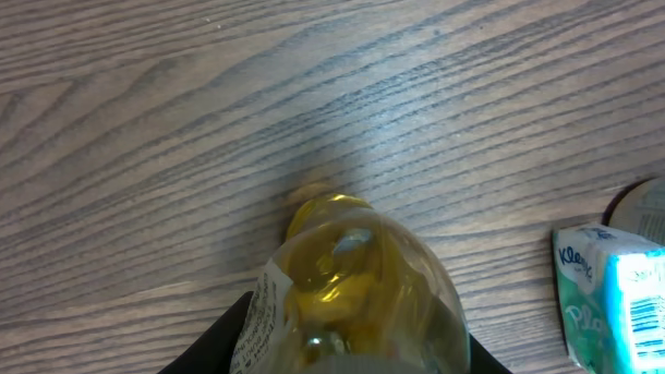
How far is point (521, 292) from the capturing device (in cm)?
19.0

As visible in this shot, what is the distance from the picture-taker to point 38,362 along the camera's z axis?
19.5cm

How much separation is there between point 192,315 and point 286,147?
0.105 metres

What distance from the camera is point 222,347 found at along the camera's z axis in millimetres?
65

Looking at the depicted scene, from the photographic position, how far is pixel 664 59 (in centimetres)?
18.3

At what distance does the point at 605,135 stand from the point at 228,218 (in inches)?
8.10

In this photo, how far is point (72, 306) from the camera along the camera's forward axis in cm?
19.4

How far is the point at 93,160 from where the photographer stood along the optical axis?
190mm

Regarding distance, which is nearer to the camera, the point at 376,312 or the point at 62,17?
the point at 376,312

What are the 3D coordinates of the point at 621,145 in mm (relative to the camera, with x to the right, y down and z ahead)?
(154, -22, 185)

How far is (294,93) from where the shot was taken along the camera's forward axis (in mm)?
186

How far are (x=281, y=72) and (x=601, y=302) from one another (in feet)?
0.598

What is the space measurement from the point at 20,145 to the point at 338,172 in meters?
0.172

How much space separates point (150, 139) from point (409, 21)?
15.0 cm

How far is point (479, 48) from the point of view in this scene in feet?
0.604

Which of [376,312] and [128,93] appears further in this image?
[128,93]

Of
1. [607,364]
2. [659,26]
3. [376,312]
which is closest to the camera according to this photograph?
[376,312]

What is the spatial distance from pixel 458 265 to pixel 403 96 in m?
0.095

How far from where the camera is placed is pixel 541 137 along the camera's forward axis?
0.186 m

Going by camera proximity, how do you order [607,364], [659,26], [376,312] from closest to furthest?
[376,312] → [607,364] → [659,26]

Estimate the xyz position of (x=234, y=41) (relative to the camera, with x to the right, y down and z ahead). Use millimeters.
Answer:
(-51, -76, 186)

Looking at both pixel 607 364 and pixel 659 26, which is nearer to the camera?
pixel 607 364

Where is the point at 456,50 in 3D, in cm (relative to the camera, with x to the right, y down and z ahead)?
(6.5, -7.1, 18.4)
